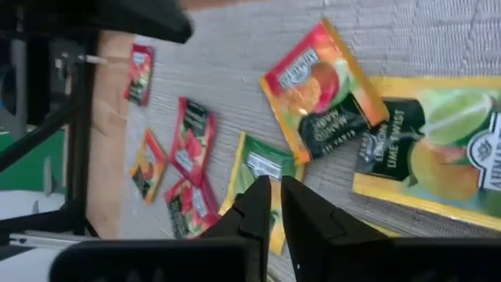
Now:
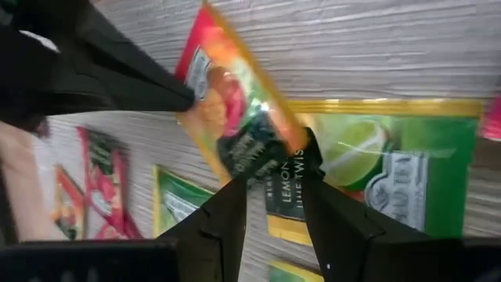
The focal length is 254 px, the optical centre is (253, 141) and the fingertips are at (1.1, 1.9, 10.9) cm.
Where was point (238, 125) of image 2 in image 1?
[328, 104]
